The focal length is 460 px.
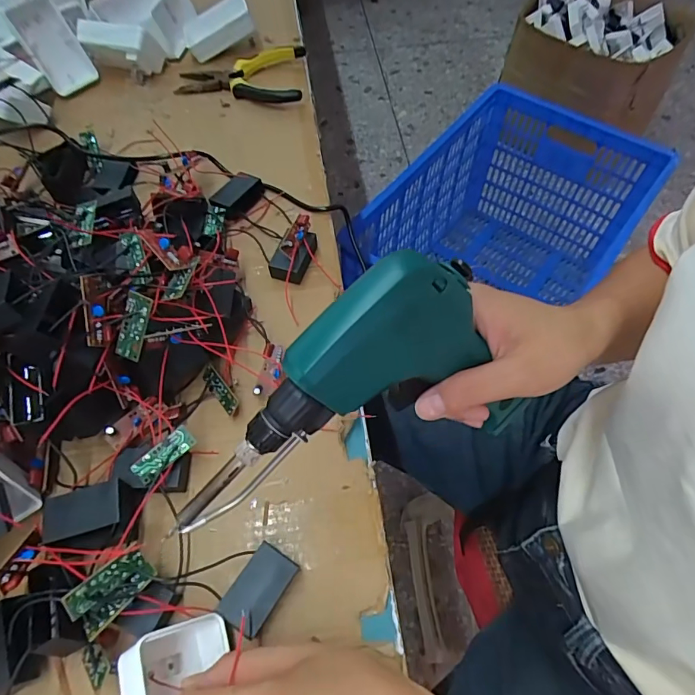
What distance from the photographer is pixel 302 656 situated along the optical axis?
0.244m

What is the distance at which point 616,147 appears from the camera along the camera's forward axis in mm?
1056

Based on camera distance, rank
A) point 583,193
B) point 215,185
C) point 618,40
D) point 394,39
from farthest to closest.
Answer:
point 394,39, point 618,40, point 583,193, point 215,185

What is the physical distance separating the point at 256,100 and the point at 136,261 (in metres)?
0.307

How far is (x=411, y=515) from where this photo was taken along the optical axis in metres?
0.955

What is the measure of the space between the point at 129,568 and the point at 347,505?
5.58 inches

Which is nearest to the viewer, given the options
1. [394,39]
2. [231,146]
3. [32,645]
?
[32,645]

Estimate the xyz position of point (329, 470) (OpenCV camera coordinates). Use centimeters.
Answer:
(-1.3, 8.9, 33.4)

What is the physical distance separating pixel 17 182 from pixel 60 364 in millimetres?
293

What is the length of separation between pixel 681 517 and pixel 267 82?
0.609m

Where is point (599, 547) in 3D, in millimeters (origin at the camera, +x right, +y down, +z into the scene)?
(164, 130, 301)

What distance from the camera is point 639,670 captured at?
29.2cm

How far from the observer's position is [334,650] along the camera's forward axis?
0.245 metres

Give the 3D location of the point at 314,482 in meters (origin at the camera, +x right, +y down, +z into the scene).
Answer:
(-0.024, 0.097, 0.332)

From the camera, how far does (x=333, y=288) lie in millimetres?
412

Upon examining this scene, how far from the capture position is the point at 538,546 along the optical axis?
1.262 ft

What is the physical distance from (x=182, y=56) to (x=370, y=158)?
3.586 feet

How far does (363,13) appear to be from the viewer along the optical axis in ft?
6.642

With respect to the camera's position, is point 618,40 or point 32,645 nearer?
point 32,645

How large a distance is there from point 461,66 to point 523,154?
0.879m

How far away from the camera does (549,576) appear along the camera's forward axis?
0.375m

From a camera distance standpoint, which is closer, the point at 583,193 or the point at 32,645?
the point at 32,645

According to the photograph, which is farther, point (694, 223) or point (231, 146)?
point (231, 146)
